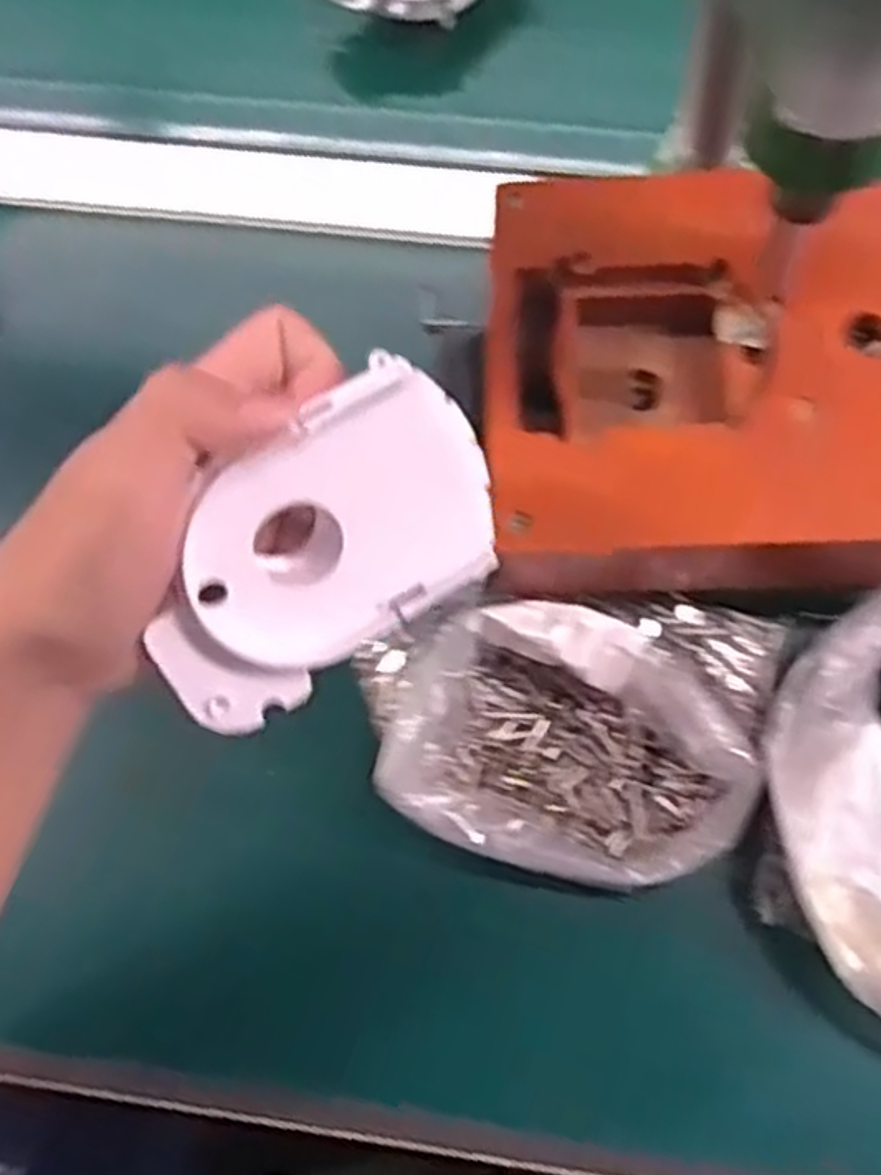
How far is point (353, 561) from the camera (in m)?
0.277
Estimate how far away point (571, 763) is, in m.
0.347
